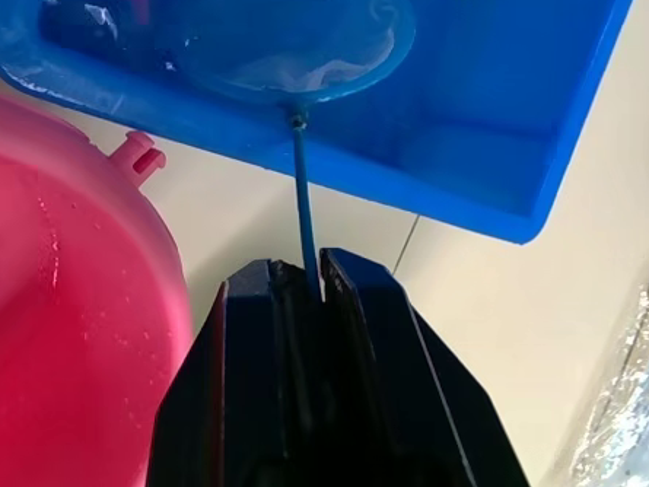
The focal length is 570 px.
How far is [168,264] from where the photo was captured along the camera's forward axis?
123mm

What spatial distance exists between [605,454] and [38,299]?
1.734 ft

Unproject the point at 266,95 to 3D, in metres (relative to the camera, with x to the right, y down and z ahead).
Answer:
(-0.016, -0.039, 0.150)

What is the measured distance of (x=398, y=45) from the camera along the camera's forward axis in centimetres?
16.6

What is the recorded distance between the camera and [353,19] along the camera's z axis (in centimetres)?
16.8

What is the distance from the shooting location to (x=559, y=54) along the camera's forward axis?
21.8 cm

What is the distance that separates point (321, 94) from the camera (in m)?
0.152

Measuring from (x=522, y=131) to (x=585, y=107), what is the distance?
0.023 m

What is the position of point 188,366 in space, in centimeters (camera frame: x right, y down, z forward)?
(-1.6, 1.4, 6.6)

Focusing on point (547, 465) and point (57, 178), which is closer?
point (57, 178)

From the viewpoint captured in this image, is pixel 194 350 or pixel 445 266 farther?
pixel 445 266

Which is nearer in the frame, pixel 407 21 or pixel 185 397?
pixel 185 397

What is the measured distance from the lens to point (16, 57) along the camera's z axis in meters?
0.101

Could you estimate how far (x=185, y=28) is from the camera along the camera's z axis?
0.169 meters

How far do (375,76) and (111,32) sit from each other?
8.0cm

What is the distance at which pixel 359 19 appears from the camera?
16.9 centimetres

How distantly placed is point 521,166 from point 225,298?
0.179m

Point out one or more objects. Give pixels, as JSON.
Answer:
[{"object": "net", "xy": [285, 29]}]
